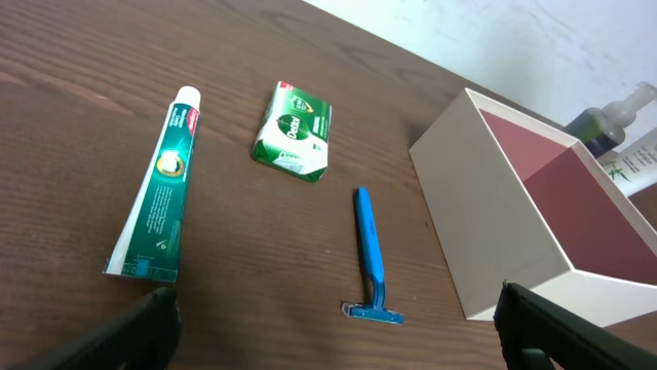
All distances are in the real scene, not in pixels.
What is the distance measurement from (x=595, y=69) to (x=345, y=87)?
0.578m

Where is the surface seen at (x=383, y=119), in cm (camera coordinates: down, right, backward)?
(-7.9, 6.2, -40.0)

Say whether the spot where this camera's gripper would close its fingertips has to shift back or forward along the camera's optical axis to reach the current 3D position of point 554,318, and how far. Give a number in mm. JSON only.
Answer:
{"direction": "back", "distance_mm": 24}

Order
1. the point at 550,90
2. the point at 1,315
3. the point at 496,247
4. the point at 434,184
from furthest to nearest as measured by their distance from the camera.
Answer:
the point at 550,90
the point at 434,184
the point at 496,247
the point at 1,315

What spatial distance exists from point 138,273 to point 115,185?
62 mm

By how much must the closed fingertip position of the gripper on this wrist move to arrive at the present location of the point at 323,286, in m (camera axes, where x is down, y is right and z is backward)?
(0.034, -0.004, -0.129)

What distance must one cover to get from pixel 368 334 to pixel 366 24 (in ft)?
1.630

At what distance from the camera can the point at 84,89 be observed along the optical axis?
233 mm

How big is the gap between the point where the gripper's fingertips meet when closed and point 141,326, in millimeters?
47

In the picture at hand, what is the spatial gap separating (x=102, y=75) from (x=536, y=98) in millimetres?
762

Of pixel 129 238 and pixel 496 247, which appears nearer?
pixel 129 238

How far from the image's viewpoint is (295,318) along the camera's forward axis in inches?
7.93

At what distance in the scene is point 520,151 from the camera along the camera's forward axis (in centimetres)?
39.7

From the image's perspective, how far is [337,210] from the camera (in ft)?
0.895

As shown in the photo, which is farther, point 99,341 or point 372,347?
point 372,347

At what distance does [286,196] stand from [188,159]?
7.6 centimetres

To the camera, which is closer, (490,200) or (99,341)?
(99,341)

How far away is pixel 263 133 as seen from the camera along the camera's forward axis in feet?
0.830

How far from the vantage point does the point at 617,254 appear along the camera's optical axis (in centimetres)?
33.4

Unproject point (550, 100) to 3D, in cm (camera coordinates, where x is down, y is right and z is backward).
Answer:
(-18.3, 46.9, -70.6)

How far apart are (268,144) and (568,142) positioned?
358 millimetres

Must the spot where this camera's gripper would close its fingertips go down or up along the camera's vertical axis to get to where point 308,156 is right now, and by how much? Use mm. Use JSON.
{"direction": "up", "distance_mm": 56}

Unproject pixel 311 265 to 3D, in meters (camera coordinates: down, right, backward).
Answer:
(0.055, -0.014, -0.230)

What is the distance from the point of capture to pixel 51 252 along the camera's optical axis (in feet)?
0.541

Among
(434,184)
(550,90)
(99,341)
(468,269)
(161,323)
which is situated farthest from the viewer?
(550,90)

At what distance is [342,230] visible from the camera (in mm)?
262

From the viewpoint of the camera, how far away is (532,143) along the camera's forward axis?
38.7 centimetres
